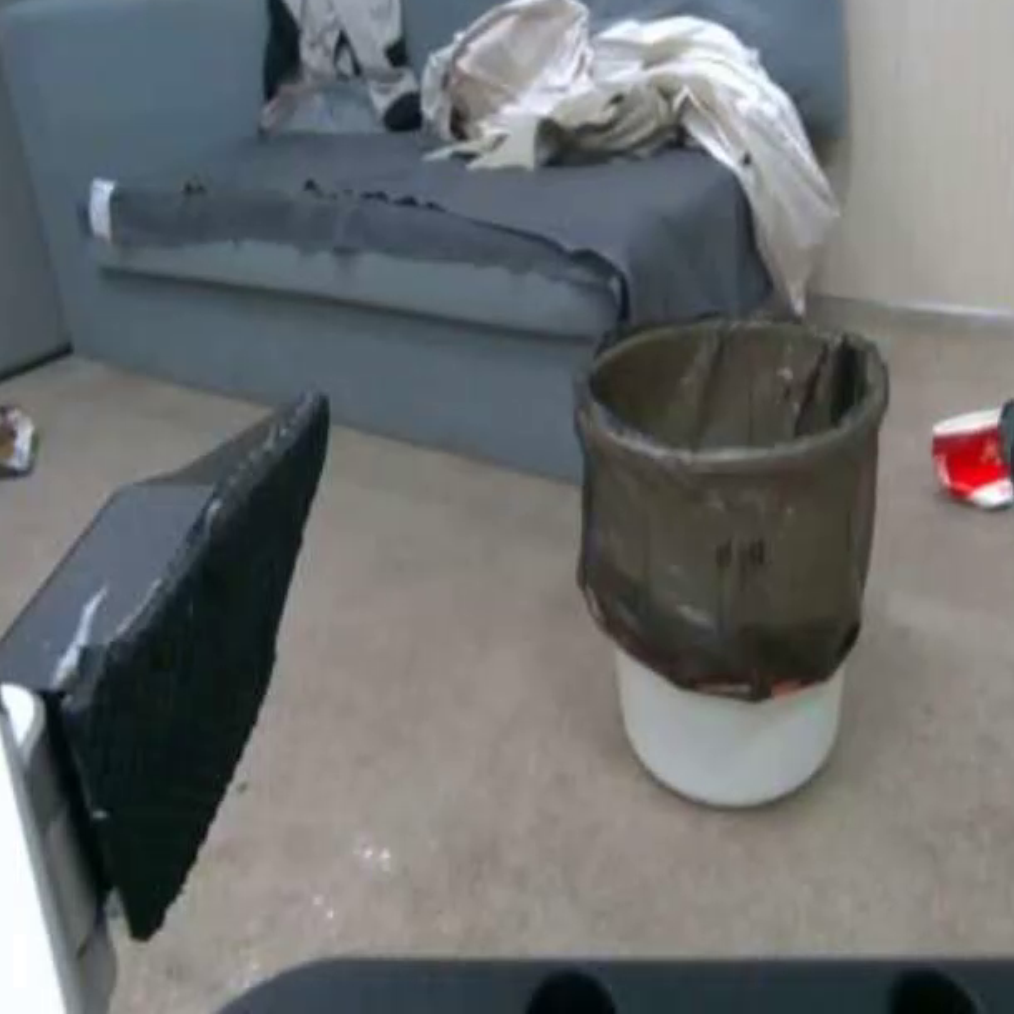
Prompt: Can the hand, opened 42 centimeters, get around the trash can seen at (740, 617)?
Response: Yes.

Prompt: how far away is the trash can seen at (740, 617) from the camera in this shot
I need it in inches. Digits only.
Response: 22.9

